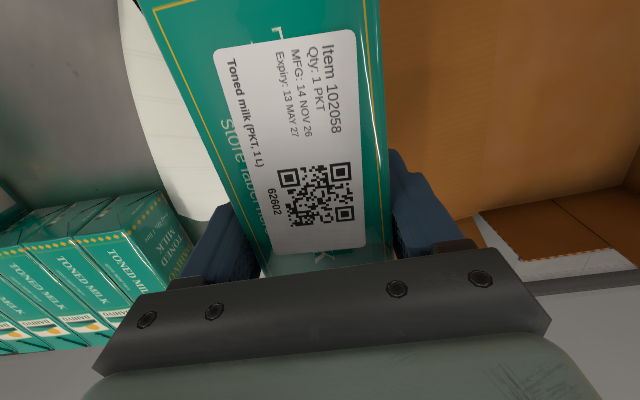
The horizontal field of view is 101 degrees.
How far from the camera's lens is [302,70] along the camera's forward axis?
73 mm

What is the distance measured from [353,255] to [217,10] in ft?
0.307

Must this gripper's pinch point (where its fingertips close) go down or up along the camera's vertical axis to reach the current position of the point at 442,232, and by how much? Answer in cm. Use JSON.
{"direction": "down", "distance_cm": 2.0}

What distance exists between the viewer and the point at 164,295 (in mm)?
71

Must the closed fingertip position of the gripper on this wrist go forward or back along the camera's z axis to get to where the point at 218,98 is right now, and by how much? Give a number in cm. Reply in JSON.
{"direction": "back", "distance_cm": 7.6}

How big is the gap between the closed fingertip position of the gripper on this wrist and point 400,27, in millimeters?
172

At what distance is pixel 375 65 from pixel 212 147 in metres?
0.056

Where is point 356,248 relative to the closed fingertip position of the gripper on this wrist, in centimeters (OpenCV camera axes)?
(1.5, 3.0, -4.2)

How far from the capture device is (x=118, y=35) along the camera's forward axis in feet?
0.802

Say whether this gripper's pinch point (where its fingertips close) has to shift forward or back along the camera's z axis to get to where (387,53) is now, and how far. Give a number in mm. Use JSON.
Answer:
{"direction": "forward", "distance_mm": 84}

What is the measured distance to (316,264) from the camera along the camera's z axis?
0.380 feet

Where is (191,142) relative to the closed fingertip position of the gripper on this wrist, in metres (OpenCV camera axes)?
(-0.145, -0.055, 0.146)

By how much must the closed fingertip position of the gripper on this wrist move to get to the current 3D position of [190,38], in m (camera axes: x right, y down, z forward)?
(-0.034, -0.032, -0.084)

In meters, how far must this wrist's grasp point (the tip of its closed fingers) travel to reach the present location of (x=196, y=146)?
0.211

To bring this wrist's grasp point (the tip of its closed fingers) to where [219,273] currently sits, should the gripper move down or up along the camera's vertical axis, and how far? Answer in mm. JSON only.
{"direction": "down", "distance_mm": 34}

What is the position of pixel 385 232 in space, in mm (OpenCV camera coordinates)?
(26, 13, 107)

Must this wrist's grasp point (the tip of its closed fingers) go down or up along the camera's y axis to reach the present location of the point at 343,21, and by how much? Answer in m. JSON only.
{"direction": "up", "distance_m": 0.036}

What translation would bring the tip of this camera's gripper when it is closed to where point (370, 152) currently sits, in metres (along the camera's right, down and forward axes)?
(0.016, -0.006, -0.066)

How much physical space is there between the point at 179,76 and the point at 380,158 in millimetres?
65

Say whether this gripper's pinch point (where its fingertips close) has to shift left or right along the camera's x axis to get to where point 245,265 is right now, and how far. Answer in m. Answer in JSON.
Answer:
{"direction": "left", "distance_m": 0.032}
